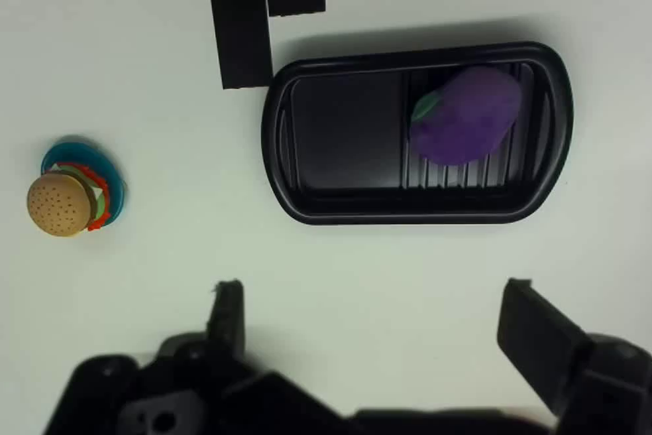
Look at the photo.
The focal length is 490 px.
Question: Roughly how long would you say the black tray is?
(1) 9 cm
(2) 44 cm
(3) 15 cm
(4) 26 cm
Answer: (4)

Question: Does the black tray measure less than 30 cm from side to side?
(1) Yes
(2) No
Answer: (1)

